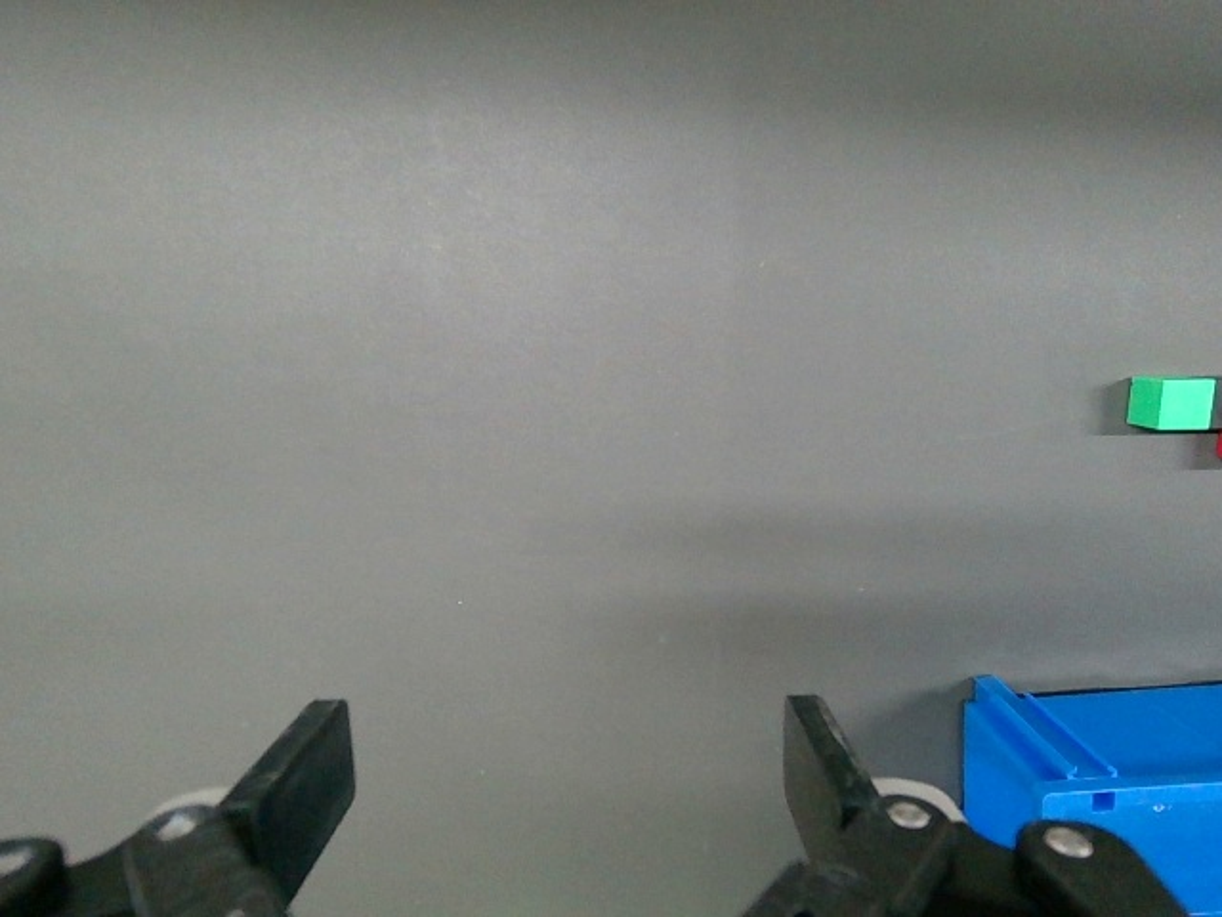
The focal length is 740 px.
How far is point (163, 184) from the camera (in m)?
0.53
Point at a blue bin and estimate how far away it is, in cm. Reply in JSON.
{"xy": [1127, 763], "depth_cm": 48.1}
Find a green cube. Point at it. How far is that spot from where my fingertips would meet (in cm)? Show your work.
Where the fingertips would meet: at (570, 746), depth ≈ 16.4 cm
Green cube: at (1159, 402), depth ≈ 52.7 cm
Forward = object depth − fingertip depth = 52.7 − 16.4 = 36.3 cm
Right of the fingertips ≈ 40.1 cm
Down from the fingertips ≈ -10.9 cm
Distance = √(forward² + right² + down²) = √(36.3² + 40.1² + (-10.9)²) = 55.2 cm
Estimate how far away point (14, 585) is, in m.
0.57
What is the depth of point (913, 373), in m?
0.55
